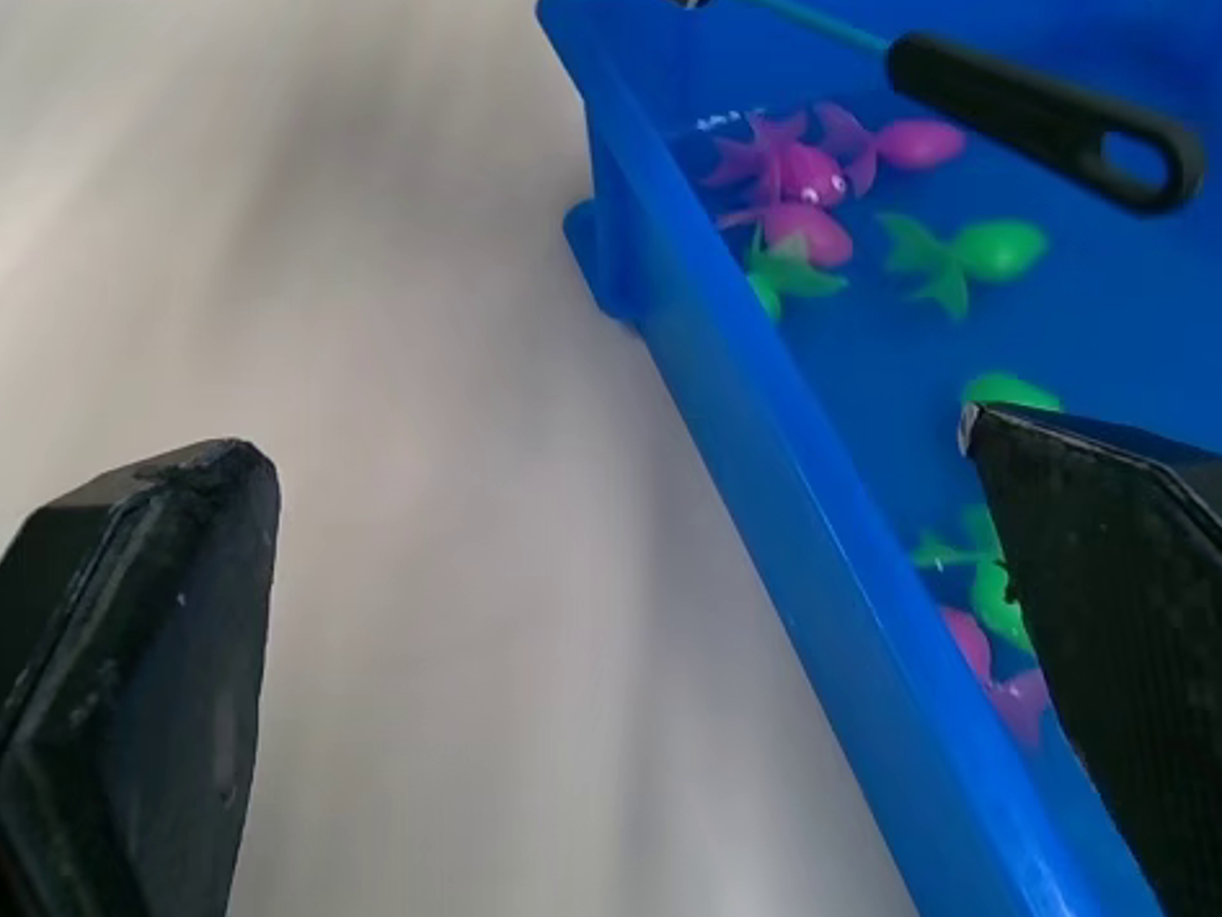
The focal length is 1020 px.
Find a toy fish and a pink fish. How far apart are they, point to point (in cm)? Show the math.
Toy fish: pixel (1001, 251), depth ≈ 24.4 cm
Pink fish: pixel (910, 143), depth ≈ 26.6 cm
Offset across the image ≈ 3.5 cm
Depth offset = 26.6 − 24.4 = 2.2 cm
Straight-line distance = √(offset across the image² + depth offset²) = √(3.5² + 2.2²) = 4.1 cm
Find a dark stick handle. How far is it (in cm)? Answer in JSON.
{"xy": [1052, 122], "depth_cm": 13.6}
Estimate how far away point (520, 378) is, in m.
0.264
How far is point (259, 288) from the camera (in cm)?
29.3
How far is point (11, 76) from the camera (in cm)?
36.8
